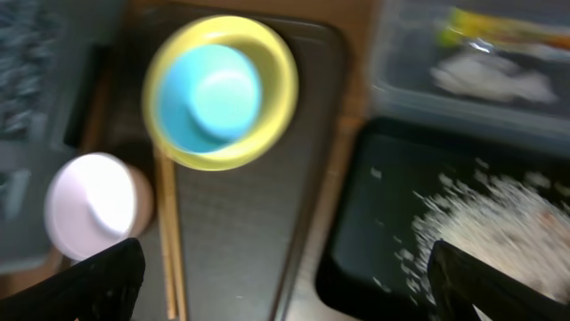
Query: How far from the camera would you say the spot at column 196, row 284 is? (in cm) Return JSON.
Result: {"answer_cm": 34.1}
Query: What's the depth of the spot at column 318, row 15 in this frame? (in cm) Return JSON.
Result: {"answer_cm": 34.4}
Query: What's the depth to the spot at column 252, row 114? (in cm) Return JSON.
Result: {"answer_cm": 34.2}
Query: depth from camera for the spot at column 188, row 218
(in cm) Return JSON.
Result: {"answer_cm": 35.2}
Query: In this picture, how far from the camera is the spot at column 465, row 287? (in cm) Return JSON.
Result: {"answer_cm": 7.7}
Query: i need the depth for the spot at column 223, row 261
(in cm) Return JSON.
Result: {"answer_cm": 33.6}
